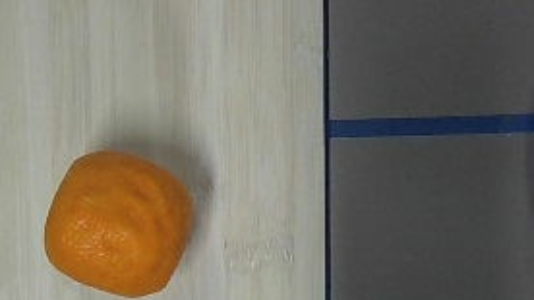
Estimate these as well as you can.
Prompt: Find an orange. Give the pixel, then the depth in cm. Write 'not visible' for anything that's not in the picture.
Response: (118, 223), 43.0 cm

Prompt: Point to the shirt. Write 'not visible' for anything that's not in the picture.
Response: not visible

